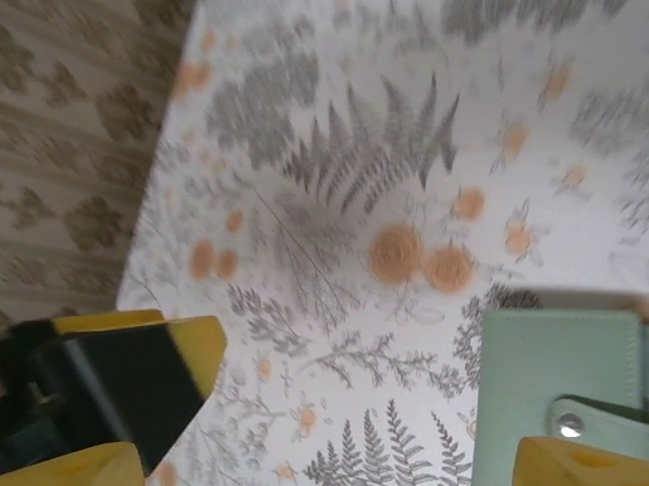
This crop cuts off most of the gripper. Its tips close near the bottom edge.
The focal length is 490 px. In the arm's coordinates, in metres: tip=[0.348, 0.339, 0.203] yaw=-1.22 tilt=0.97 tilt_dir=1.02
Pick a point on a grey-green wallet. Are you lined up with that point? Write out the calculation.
Grey-green wallet: at (565, 395)
Going straight down, the gripper lands at: (582, 428)
Error right in the picture: about -0.007 m
Error up in the picture: about 0.014 m
Picture right, in the arm's axes = (cos(yaw), sin(yaw)) = (cos(-1.22), sin(-1.22)) = (0.344, -0.939)
Picture up, in the arm's axes = (-sin(yaw), cos(yaw)) = (0.939, 0.344)
Move = error right * picture right + error up * picture up = -0.007 * (0.344, -0.939) + 0.014 * (0.939, 0.344) = (0.011, 0.011) m
Goal = tip + move = (0.348, 0.339) + (0.011, 0.011) = (0.359, 0.350) m
Distance to move = sqrt(0.011^2 + 0.011^2) = 0.016 m
Lined up (within 0.02 m)? 0.016 < 0.02, so yes
